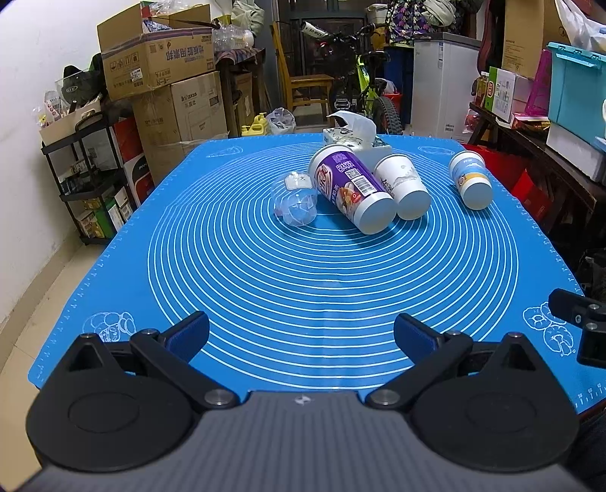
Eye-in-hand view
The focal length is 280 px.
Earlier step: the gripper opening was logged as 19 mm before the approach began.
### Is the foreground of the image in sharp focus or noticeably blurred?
In sharp focus

### does the tissue box at 353,138 sit closer to the lens than the blue-and-white cup at 470,179 does
True or false?
False.

### Quick one: depth of pixel 180,75?
It's 88.1 centimetres away.

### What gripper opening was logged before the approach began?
19 mm

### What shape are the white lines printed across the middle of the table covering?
Concentric circles

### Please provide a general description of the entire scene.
A black gripper with blue pads extends over a table covered by a blue mat, on which several cups and a clear plastic object are grouped toward the far side. The surrounding room is cluttered with cardboard boxes, a bicycle, a wooden chair and assorted storage items.

### Work out which of the white cup at 403,183 and the blue mat at 303,287 is closer to the camera.
Pretty sure it's the blue mat.

### From the camera's point of view, is the purple cup at 352,189 or pixel 352,73 farther away?
Pixel 352,73, it's more distant.

